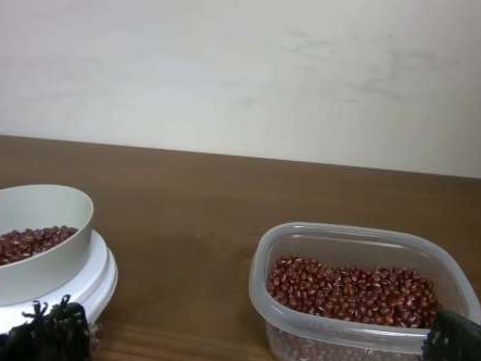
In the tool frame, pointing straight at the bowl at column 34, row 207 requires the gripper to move down.
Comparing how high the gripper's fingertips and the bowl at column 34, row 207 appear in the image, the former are lower.
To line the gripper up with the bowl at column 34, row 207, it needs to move 21.5 cm to the left.
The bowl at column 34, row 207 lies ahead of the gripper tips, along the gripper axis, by 22.1 cm.
